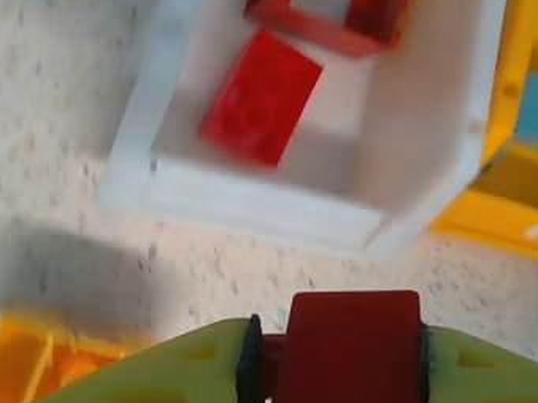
If the camera rolled a half turn around its lens axis, which side of the image would the white bin near (383, 149) be on, left or right? -> left
If someone looks at this photo as it is, which side, left or right, should they search for the white bin near (383, 149)? -> right
